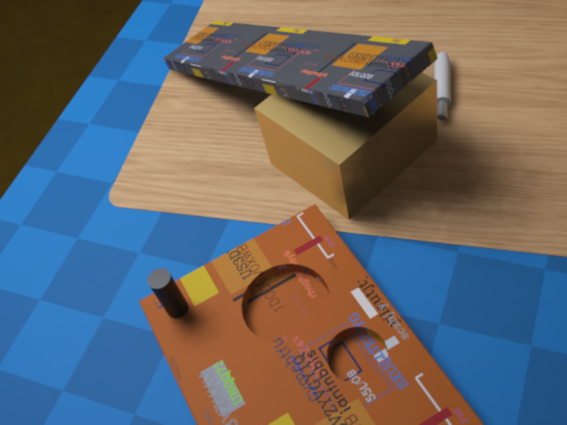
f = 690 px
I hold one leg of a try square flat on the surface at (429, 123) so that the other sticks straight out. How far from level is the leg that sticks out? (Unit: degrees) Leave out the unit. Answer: 0
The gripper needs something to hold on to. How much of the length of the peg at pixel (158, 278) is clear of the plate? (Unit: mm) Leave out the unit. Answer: 27
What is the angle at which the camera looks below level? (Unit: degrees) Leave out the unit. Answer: 52
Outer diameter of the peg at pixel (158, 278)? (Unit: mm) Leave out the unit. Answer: 10
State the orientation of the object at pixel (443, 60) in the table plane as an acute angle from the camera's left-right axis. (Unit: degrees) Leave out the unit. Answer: 82
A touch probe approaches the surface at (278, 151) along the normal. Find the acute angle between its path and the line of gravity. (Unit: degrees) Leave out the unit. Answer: 90
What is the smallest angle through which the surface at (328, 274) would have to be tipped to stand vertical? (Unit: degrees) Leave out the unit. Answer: 90
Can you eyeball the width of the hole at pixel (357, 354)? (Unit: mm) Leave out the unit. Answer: 26
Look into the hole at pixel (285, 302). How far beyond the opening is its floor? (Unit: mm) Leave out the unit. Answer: 7
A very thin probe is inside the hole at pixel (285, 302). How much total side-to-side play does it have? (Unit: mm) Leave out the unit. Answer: 40
